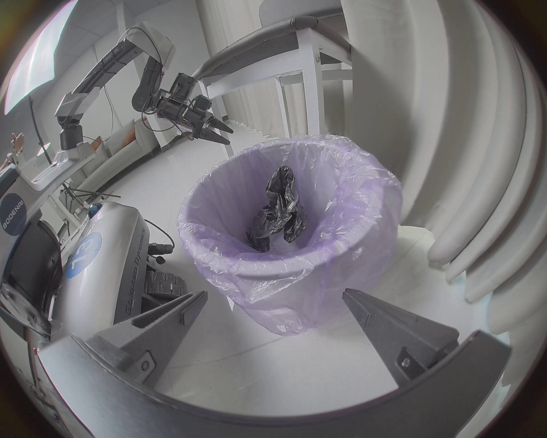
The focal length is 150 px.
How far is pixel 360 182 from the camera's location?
13.3 cm

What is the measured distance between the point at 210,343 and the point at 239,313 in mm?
93

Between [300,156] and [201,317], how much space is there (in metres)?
0.390

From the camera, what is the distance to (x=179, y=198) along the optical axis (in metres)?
0.682

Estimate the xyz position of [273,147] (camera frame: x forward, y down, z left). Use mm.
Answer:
(238, -122, 0)

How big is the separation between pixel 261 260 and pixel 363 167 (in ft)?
0.460

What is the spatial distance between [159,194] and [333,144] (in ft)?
3.205

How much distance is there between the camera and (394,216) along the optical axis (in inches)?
4.37

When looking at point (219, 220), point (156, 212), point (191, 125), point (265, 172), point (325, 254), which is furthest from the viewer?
point (156, 212)

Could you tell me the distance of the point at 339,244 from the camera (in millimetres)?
88

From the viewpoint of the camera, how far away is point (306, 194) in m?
0.241

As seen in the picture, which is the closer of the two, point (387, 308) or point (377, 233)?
point (387, 308)

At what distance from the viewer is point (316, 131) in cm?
24.0

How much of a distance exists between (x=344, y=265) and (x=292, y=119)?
84.3 centimetres

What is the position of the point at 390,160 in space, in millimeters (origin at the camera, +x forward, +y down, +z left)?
(333, -165, -330)

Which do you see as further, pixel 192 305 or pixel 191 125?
pixel 191 125

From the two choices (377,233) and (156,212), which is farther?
(156,212)

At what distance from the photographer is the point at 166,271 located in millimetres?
372

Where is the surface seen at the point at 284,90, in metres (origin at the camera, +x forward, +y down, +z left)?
(0.505, -0.546, -0.046)

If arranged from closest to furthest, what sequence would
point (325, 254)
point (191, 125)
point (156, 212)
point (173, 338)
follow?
point (173, 338), point (325, 254), point (191, 125), point (156, 212)

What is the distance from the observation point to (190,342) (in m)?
0.235

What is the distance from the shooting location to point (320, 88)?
0.636 feet

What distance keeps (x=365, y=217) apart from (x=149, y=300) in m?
0.334
